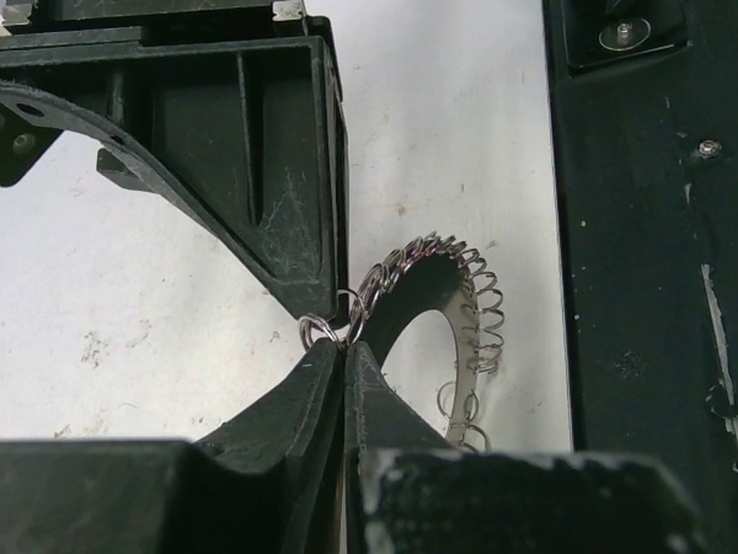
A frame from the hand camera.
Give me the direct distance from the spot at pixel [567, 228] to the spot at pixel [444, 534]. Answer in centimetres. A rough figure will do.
About 30 cm, straight-line.
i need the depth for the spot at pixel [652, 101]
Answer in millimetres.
Looks like 320 mm.
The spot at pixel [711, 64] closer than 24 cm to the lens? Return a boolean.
False
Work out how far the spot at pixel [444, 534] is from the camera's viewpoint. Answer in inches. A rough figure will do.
The camera is 1 in from the spot at pixel [444, 534].
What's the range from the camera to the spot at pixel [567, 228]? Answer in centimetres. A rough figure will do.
Roughly 30 cm.
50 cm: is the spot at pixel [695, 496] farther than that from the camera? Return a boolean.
False
